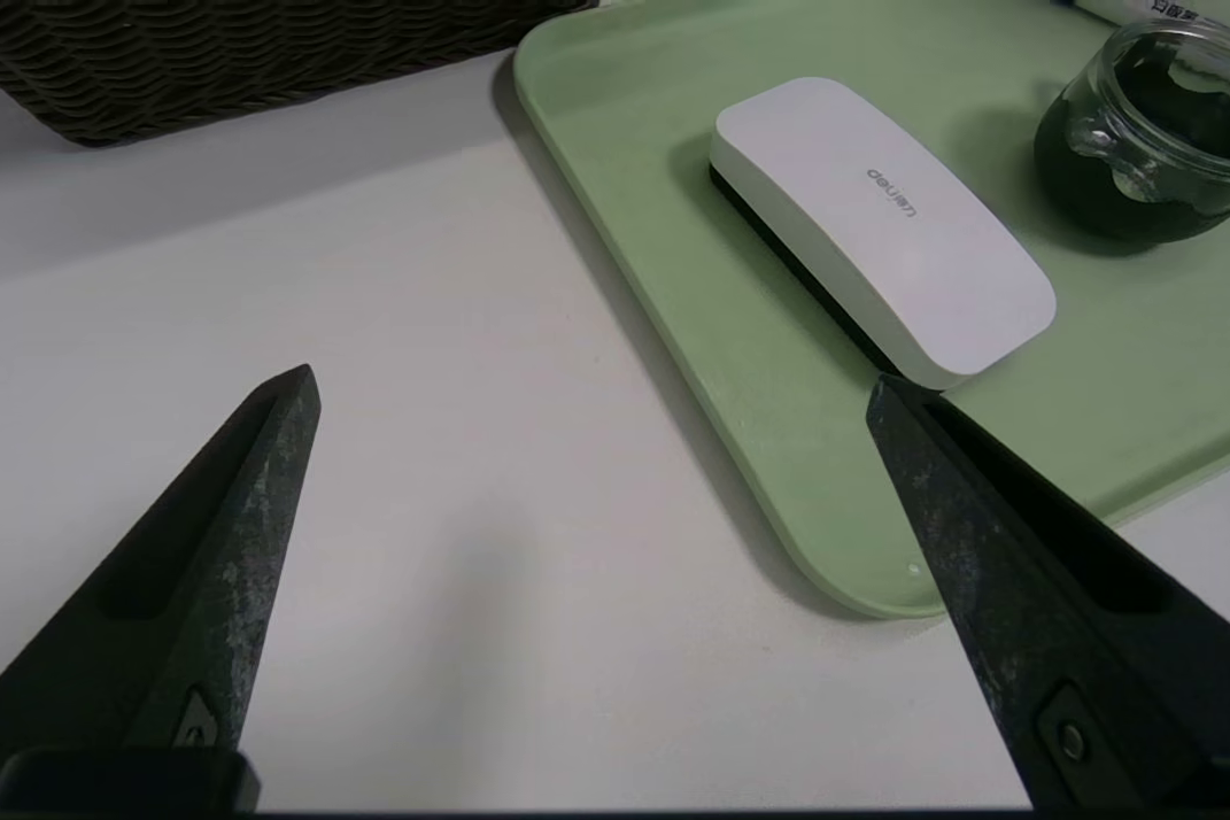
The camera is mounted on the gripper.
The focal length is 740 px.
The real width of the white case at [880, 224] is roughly 62 mm.
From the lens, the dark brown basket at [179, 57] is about 249 mm away.
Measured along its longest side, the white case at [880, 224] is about 128 mm.
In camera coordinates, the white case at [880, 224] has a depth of 244 mm.
